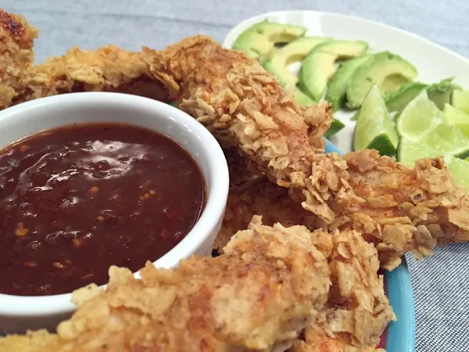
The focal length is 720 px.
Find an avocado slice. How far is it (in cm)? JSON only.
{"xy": [266, 37], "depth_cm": 53.0}
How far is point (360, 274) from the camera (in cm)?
31.2
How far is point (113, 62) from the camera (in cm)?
38.1
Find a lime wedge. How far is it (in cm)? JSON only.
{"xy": [375, 125], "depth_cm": 45.9}
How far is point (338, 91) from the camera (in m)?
0.502
